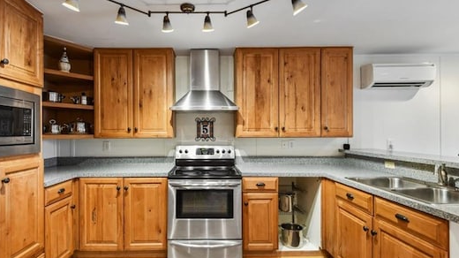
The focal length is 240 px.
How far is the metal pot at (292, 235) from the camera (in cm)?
273.8
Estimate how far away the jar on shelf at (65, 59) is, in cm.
279.9
